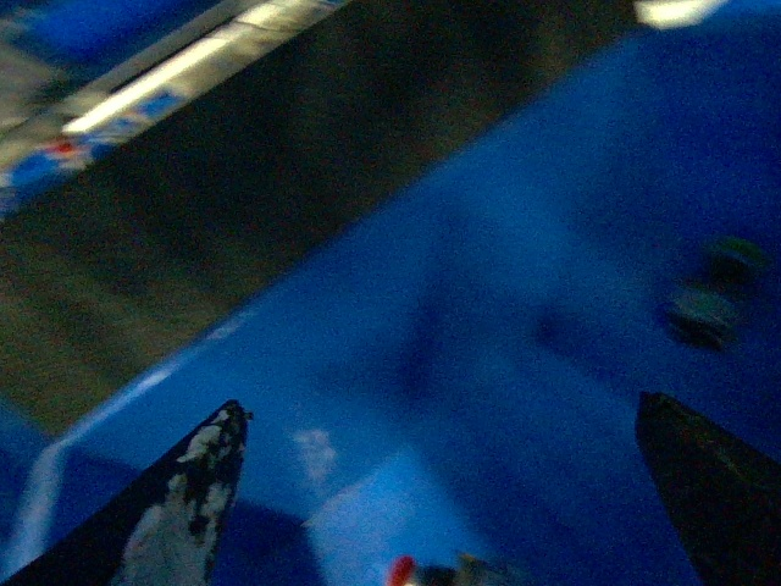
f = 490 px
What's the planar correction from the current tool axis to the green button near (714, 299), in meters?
Go 0.193 meters right and 0.084 meters down.
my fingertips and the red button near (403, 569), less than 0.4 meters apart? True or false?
True
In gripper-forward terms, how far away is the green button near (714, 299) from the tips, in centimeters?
19.0 centimeters from the fingertips.
